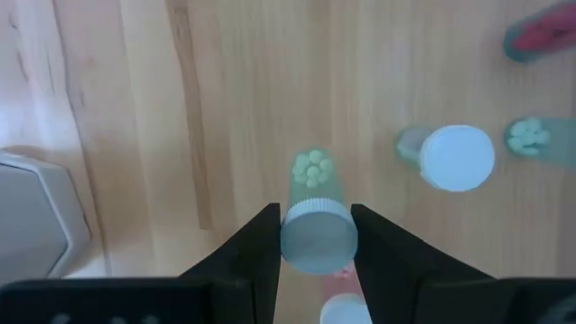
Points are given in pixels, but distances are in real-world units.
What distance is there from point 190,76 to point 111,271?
0.619 ft

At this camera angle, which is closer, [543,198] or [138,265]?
[543,198]

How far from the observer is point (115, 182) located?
9.80 inches

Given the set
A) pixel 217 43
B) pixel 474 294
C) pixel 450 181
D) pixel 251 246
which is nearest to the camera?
pixel 474 294

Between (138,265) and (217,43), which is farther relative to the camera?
(138,265)

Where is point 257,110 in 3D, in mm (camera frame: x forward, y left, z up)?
(180, 19, 31)

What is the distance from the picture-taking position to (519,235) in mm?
174

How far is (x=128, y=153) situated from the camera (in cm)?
24.3

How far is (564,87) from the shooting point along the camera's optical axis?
159mm

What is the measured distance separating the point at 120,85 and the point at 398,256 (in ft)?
0.801

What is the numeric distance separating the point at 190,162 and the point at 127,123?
6.1 centimetres

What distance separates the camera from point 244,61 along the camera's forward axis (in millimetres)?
176

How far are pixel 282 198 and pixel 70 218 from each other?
0.186 m

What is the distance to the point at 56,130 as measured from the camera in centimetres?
24.7

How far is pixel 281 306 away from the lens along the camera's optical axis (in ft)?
0.656

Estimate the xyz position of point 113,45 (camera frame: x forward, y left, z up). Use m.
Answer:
(0.229, 0.136, 0.091)

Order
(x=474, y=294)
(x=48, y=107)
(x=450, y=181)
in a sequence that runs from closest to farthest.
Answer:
(x=474, y=294)
(x=450, y=181)
(x=48, y=107)

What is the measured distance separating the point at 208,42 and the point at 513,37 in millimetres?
192

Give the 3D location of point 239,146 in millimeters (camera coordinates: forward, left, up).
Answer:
(185, 30, 10)

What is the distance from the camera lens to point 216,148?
0.766 feet

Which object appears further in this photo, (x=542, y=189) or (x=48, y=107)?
(x=48, y=107)

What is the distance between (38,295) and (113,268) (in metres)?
0.272

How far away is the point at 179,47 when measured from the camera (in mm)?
224
